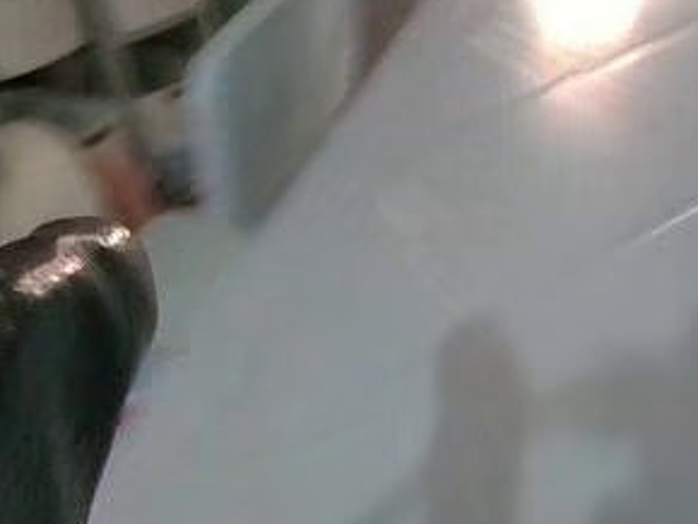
which is deeper the spot at x=15, y=498 or the spot at x=258, y=496 spot at x=258, y=496
How far away from the viewer does the spot at x=537, y=135 sit? [inches] Number only. 16.1
Checking: how far is the spot at x=398, y=325 from my camera right now? [inches] Number only. 12.3
Looking at this photo, what's the depth of the spot at x=694, y=138? [inches] Number only. 15.4
Can you estimate how far the spot at x=15, y=498 is from the spot at x=537, y=135? [inches] Number only. 14.1
From this vantage point, how far off is the spot at x=631, y=414? [inches] Number only. 10.4
